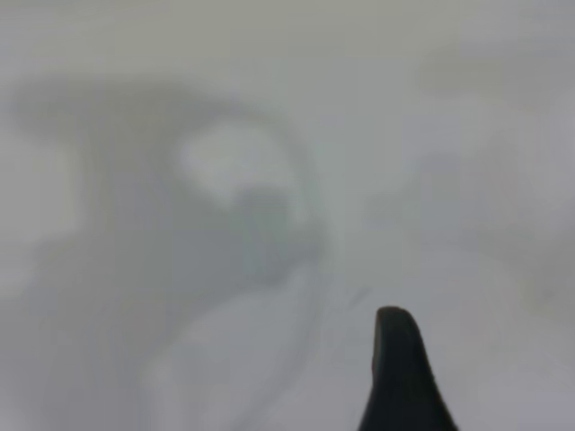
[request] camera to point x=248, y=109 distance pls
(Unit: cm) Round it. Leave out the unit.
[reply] 29
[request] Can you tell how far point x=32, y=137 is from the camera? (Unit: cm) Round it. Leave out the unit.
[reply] 27
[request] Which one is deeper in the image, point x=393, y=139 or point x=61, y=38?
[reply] point x=393, y=139
